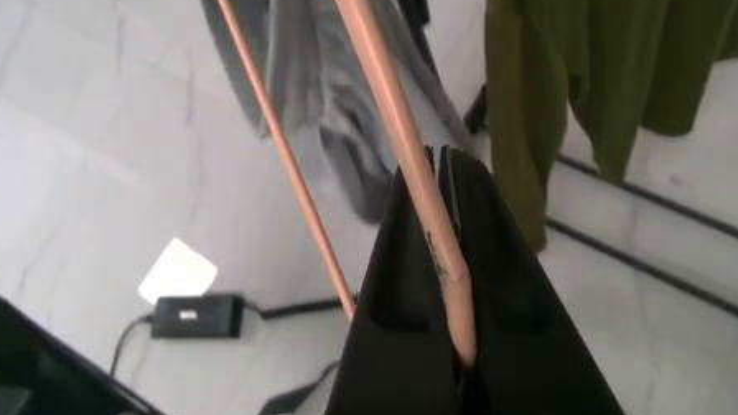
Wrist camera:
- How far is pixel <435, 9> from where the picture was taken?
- approx. 1.40 m
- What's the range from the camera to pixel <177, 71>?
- approx. 1.56 m
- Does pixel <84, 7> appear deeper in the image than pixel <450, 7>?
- yes
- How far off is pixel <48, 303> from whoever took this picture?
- approx. 1.41 m
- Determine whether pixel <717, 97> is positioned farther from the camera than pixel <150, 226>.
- no
